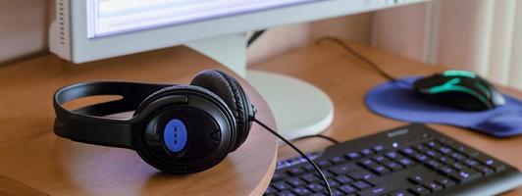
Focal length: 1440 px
The length of the black headphones is about 0.18 m.
The padded ear cup at pixel (203, 131) has a width of 0.08 m.
Physically, the computer mouse is about 0.12 m in length.
